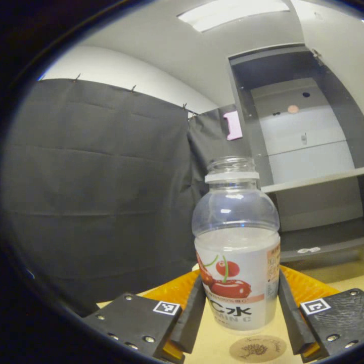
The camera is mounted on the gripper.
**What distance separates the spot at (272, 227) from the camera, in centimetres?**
9.1 centimetres

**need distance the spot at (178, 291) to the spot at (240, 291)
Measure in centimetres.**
4.9 centimetres

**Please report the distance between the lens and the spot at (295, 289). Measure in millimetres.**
70 millimetres

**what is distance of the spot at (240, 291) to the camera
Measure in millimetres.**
88 millimetres

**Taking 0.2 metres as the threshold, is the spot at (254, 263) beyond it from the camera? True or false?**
false

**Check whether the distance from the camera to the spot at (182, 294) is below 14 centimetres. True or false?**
true

